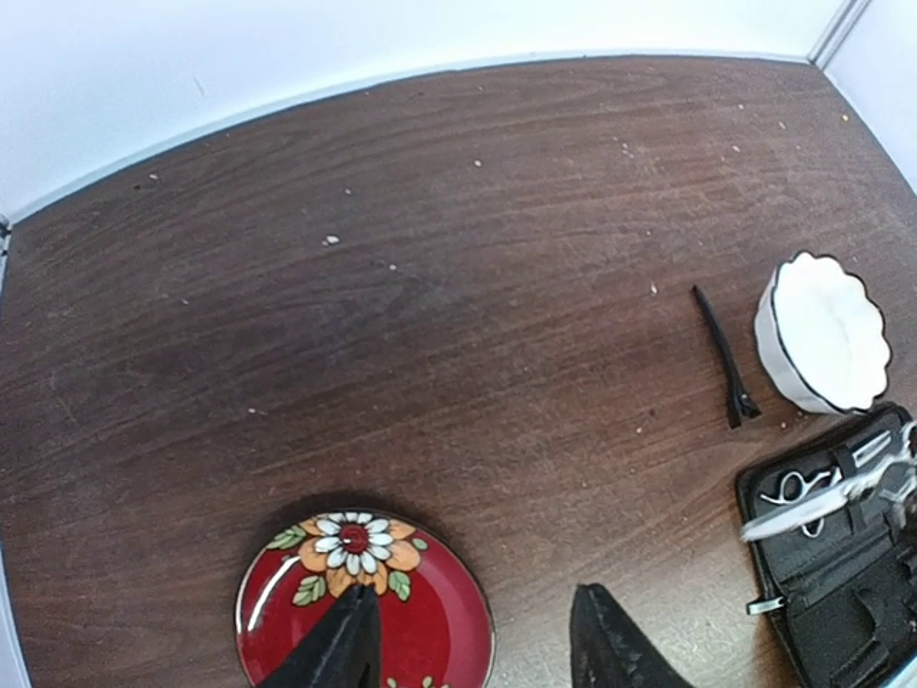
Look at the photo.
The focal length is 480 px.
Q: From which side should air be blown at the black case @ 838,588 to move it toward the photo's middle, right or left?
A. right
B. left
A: A
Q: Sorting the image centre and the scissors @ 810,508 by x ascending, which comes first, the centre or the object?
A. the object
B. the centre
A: B
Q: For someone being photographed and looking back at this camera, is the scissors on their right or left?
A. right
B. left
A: B
